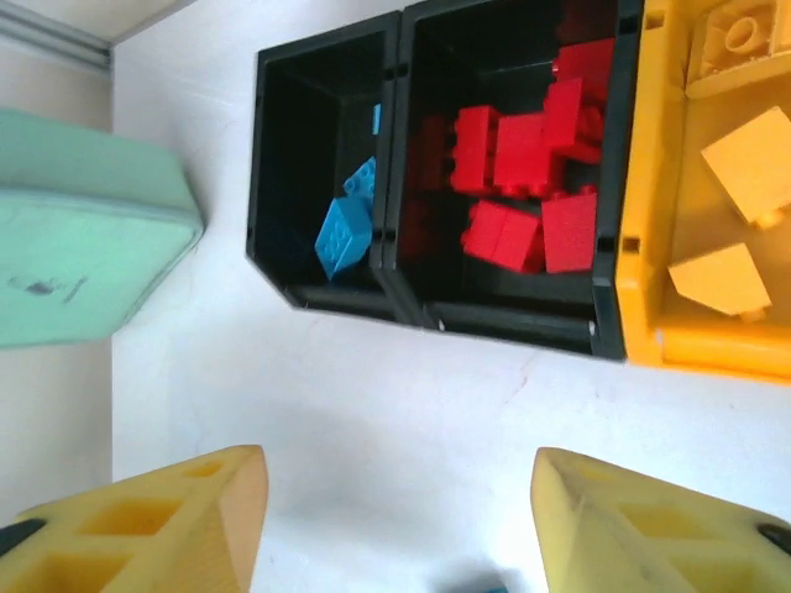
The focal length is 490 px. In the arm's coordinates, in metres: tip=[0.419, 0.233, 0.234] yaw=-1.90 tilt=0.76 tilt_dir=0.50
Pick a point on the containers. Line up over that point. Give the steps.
Containers: at (507, 324)
Going straight down, the gripper lands at: (621, 362)
Offset right in the image ≈ -0.050 m
Offset up in the image ≈ 0.021 m
Image right, in the arm's axes = (cos(yaw), sin(yaw)) = (cos(-1.90), sin(-1.90)) = (-0.323, -0.946)
Image up, in the arm's axes = (-sin(yaw), cos(yaw)) = (0.946, -0.323)
Move = offset right × image right + offset up × image up = -0.050 × (-0.323, -0.946) + 0.021 × (0.946, -0.323) = (0.036, 0.041) m
Target = tip + move = (0.419, 0.233) + (0.036, 0.041) = (0.455, 0.274) m
Length of the move = √(0.036² + 0.041²) = 0.055 m
Lined up before the move (within 0.02 m)? 0.055 ≥ 0.02, so no
